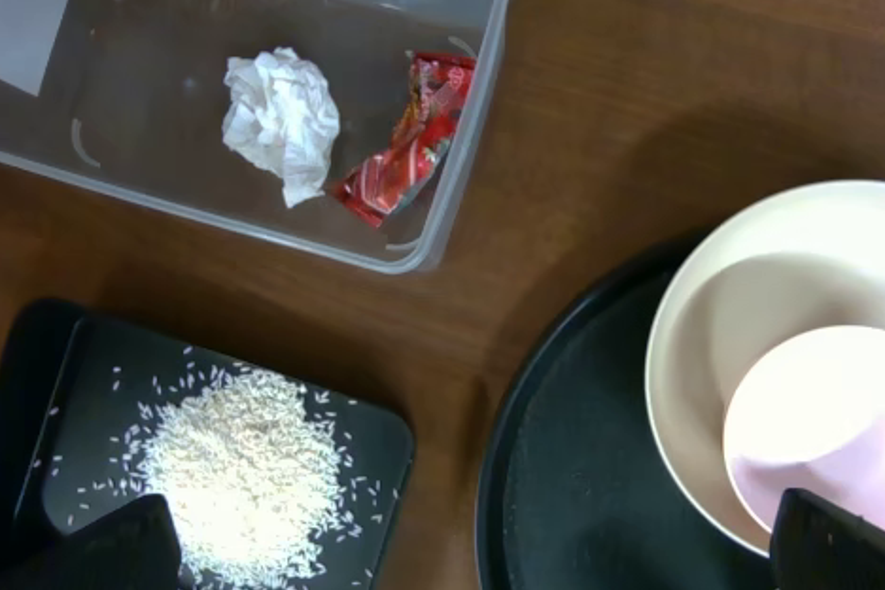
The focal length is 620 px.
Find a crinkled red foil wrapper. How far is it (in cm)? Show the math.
Pixel: (384, 184)
Edge pixels: (361, 216), (458, 56)
Size in the image = sqrt((458 - 361)**2 + (216 - 56)**2) = 187 px
Real size ~ 11.4 cm
Depth = focal length * real size / size in the image = 620 * 11.4 / 187 = 37.8 cm
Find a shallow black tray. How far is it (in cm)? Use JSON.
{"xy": [606, 560], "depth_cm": 37.1}
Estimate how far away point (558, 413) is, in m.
0.38
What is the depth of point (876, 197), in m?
0.31
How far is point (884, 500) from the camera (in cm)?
33.2
